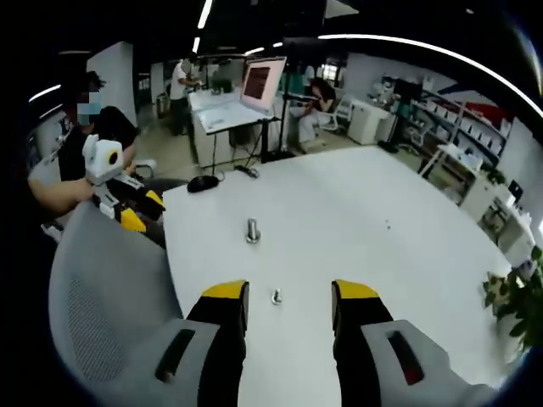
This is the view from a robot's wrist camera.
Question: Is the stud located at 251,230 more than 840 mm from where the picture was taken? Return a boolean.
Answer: False

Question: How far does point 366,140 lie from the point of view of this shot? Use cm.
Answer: Roughly 343.9 cm.

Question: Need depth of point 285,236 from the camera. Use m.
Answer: Close to 0.447 m.

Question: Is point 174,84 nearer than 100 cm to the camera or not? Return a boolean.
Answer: False

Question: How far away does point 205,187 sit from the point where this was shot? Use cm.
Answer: It's roughly 55.7 cm from the lens.

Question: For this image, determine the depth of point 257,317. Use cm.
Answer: Estimated at 28.8 cm.

